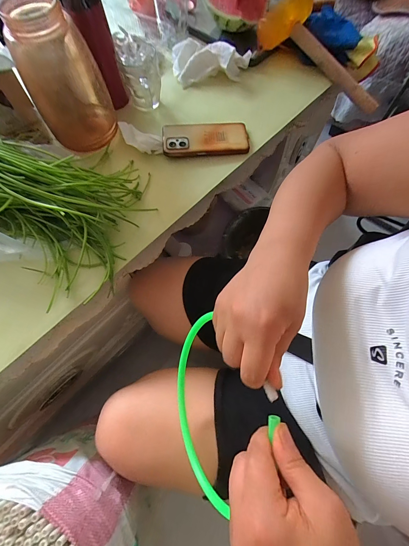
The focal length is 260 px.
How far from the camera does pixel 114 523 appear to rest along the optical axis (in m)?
0.321

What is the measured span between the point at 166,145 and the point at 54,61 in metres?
0.262

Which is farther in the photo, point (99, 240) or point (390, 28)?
point (390, 28)

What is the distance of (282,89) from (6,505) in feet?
2.891

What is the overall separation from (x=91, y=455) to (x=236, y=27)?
3.049ft

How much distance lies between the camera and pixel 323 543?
0.163 metres

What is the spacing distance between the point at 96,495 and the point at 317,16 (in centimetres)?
97.1

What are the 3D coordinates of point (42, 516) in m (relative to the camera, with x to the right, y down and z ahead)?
(-0.169, 0.253, 0.271)

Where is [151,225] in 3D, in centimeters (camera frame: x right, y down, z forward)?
(-9.2, -8.2, 44.9)

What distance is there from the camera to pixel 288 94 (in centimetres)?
65.0

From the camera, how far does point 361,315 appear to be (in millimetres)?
259

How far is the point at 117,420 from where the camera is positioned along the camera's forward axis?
0.362 metres

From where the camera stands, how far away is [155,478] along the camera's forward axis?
35.3 cm

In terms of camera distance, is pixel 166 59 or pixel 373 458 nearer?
pixel 373 458

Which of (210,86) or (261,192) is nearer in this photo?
(210,86)

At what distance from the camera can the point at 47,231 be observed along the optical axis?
1.405ft

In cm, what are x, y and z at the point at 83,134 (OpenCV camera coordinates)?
(-23.1, -26.6, 49.9)

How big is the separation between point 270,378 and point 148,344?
27.17 inches

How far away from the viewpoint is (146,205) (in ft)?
1.532

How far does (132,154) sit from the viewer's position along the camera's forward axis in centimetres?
50.0

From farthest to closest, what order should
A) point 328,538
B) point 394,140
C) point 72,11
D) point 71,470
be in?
1. point 72,11
2. point 71,470
3. point 394,140
4. point 328,538

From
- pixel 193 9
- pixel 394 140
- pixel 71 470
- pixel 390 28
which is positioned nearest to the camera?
pixel 394 140

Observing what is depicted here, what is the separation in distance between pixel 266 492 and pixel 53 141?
66.6 centimetres
